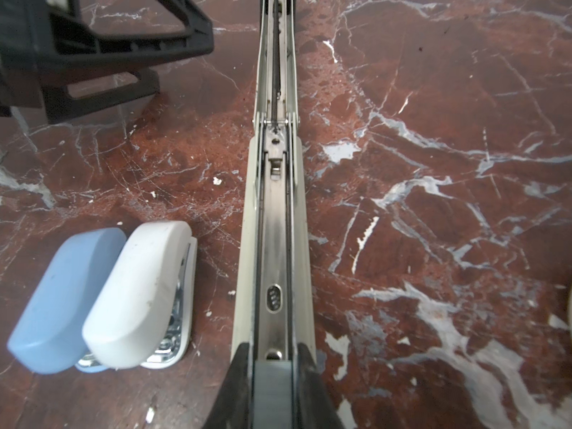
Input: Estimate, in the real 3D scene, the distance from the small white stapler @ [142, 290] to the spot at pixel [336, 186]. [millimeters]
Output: 107 millimetres
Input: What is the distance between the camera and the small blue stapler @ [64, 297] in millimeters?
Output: 89 millimetres
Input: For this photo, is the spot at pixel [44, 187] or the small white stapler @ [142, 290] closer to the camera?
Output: The small white stapler @ [142, 290]
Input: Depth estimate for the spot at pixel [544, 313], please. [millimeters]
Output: 109 millimetres
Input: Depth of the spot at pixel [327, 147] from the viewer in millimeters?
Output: 153 millimetres
